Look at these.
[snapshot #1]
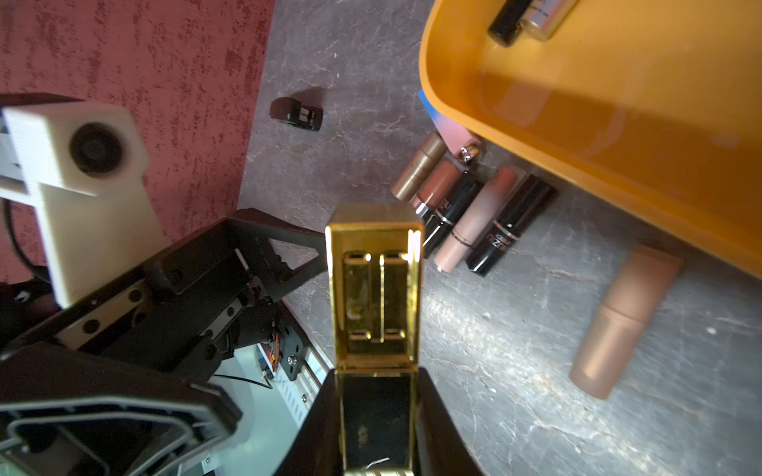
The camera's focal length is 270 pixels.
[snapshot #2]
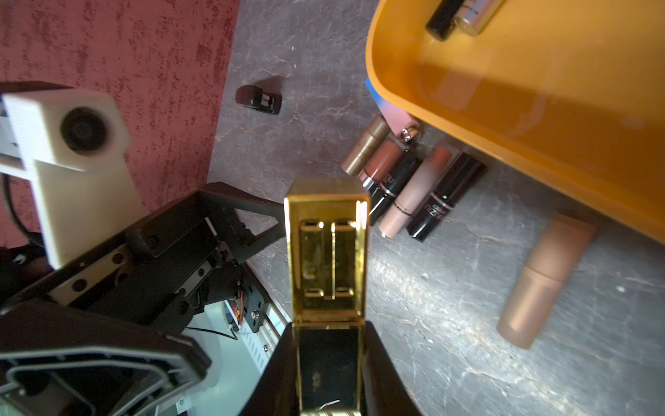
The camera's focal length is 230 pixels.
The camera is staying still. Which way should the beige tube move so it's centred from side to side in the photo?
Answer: left
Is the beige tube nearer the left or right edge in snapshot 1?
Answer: right
